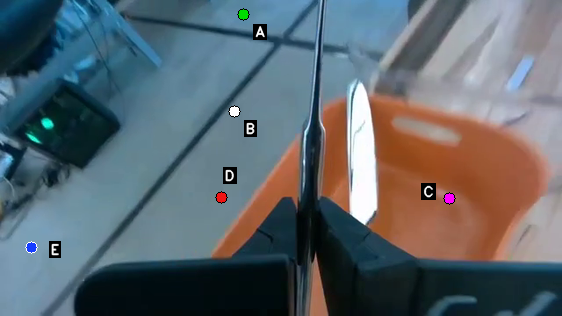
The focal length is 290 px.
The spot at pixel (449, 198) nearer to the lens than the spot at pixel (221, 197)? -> yes
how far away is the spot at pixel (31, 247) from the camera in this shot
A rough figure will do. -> approx. 2.0 m
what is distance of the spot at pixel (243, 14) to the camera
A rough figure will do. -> approx. 2.4 m
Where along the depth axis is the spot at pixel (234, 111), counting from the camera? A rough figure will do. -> approx. 1.8 m
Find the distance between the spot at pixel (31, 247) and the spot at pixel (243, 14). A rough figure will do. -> approx. 2.4 m
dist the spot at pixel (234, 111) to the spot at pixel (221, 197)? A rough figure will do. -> approx. 0.6 m
